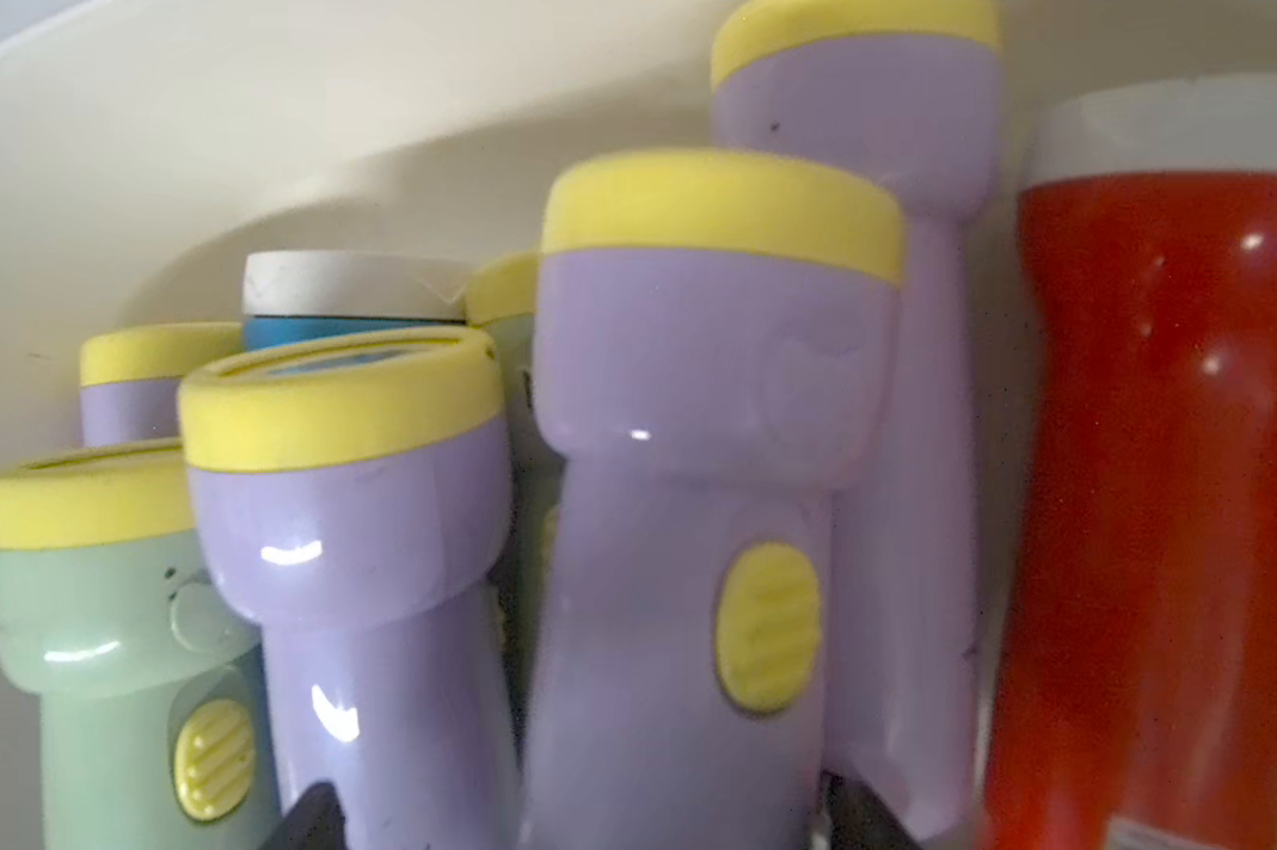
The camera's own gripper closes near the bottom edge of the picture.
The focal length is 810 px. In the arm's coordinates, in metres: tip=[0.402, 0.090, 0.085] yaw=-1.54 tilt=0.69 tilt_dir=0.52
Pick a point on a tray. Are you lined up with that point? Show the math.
Tray: pixel (317, 31)
Spot straight below the gripper: (592, 825)
Error right in the picture ≈ -0.057 m
Error up in the picture ≈ 0.110 m
Picture right, in the arm's axes = (cos(yaw), sin(yaw)) = (cos(-1.54), sin(-1.54)) = (0.031, -1.000)
Picture up, in the arm's axes = (-sin(yaw), cos(yaw)) = (1.000, 0.031)
Move = error right · picture right + error up · picture up = -0.057 · (0.031, -1.000) + 0.110 · (1.000, 0.031) = (0.108, 0.060) m
Target = tip + move = (0.402, 0.090) + (0.108, 0.060) = (0.510, 0.150) m
Distance to move = √(0.108² + 0.060²) = 0.124 m
Lined up (within 0.02 m)? 0.124 ≥ 0.02, so no
